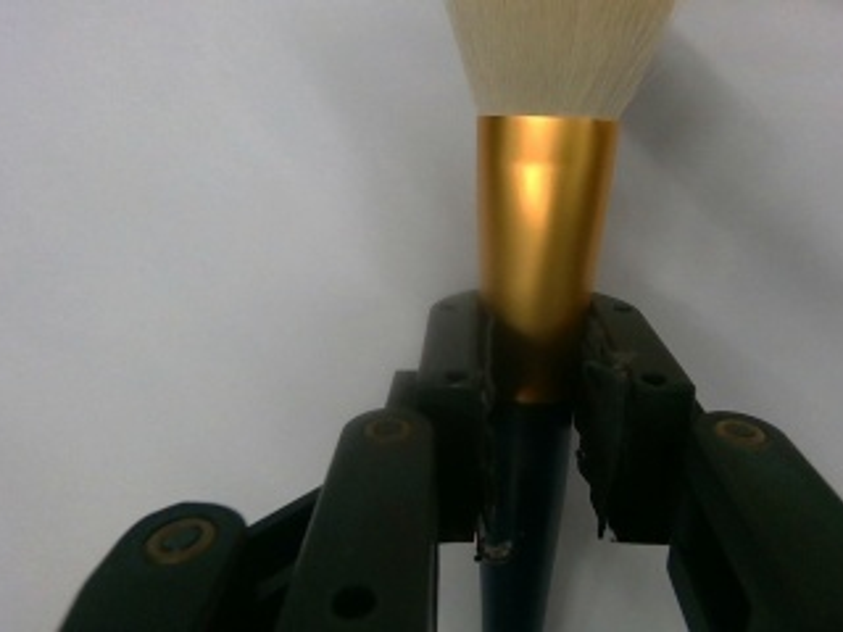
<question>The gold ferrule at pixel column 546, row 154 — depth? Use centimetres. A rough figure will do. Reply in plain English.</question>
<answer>Relative to the camera, the gold ferrule at pixel column 546, row 154 sits at a depth of 7 cm.</answer>
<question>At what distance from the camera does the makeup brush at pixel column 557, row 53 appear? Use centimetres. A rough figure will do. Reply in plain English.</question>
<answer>The makeup brush at pixel column 557, row 53 appears at a camera distance of 7 cm.</answer>
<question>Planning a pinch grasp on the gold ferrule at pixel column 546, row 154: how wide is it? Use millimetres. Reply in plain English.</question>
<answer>The physical width of the gold ferrule at pixel column 546, row 154 comes out to 16 mm.</answer>
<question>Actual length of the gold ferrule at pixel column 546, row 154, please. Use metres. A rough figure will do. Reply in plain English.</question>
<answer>The estimated length of the gold ferrule at pixel column 546, row 154 is 0.04 m.</answer>
